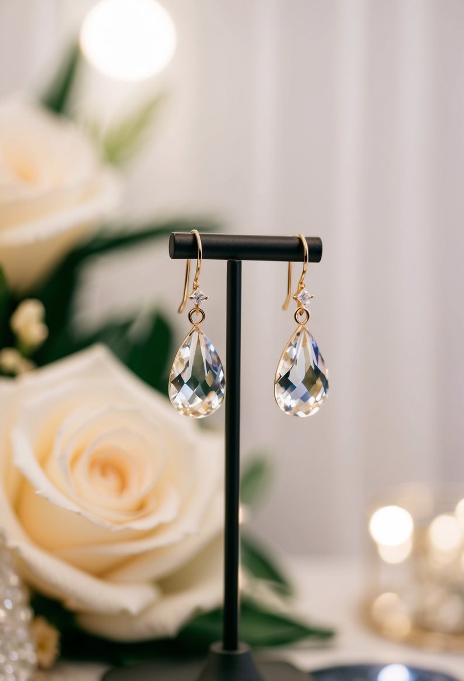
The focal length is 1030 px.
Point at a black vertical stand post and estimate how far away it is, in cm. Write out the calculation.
Position in the image: (233, 459)
Endpoints: (230, 649), (233, 260)
Apparent span = √((233 − 230)² + (649 − 260)²) = 389 px
Real span ≈ 7.9 cm
Depth = focal length × real span / apparent span = 1030 × 7.9 / 389 = 20.9 cm
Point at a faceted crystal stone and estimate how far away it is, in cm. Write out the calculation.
Position in the image: (301, 376)
Endpoints: (299, 415), (303, 325)
Apparent span = √((303 − 299)² + (415 − 325)²) = 90 px
Real span ≈ 1.7 cm
Depth = focal length × real span / apparent span = 1030 × 1.7 / 90 = 19.5 cm
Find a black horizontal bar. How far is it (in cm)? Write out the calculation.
Position in the image: (244, 246)
Endpoints: (169, 245), (322, 249)
Apparent span = √((322 − 169)² + (249 − 245)²) = 153 px
Real span ≈ 2.9 cm
Depth = focal length × real span / apparent span = 1030 × 2.9 / 153 = 19.5 cm
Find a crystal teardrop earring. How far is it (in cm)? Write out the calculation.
Position in the image: (196, 359)
Endpoints: (193, 229), (197, 418)
Apparent span = √((197 − 193)² + (418 − 229)²) = 189 px
Real span ≈ 3.6 cm
Depth = focal length × real span / apparent span = 1030 × 3.6 / 189 = 19.6 cm
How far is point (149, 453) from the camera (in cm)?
22.7
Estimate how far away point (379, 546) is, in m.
0.294
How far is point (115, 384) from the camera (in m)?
0.229
